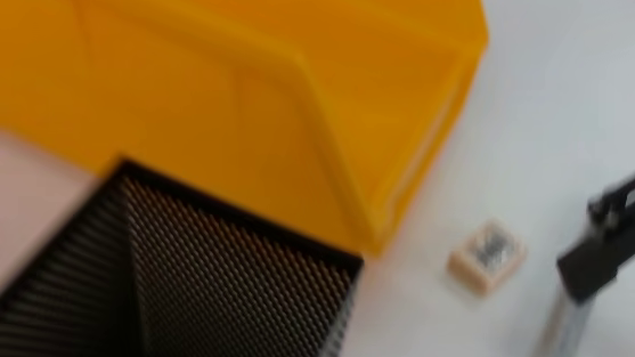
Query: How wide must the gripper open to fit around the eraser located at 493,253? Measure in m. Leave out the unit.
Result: 0.032
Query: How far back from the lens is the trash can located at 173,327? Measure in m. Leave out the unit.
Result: 0.237
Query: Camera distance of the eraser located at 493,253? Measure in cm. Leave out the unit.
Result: 31.3
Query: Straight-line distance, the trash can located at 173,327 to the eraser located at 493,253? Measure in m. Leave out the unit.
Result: 0.146
